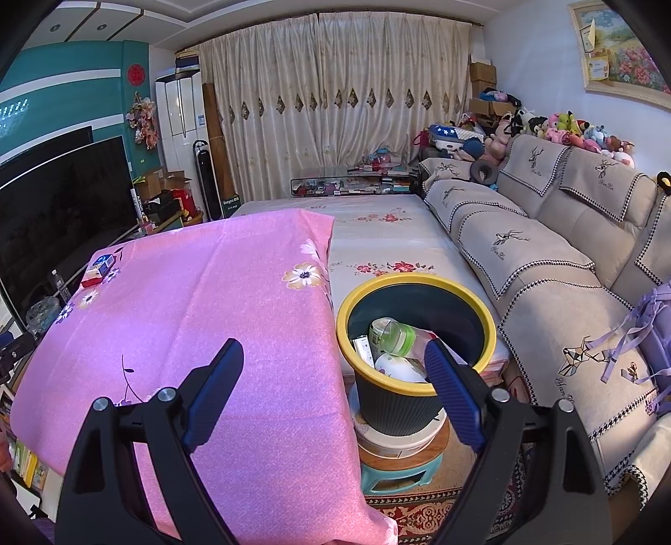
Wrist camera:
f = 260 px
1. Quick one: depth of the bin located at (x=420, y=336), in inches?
About 15.1in
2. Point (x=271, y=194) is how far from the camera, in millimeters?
About 2825mm
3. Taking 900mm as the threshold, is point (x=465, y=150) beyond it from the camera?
Yes
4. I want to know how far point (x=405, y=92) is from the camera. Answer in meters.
About 2.099m
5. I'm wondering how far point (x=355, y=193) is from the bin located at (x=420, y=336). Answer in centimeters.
About 218.2cm
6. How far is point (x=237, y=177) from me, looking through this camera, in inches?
About 107.1in
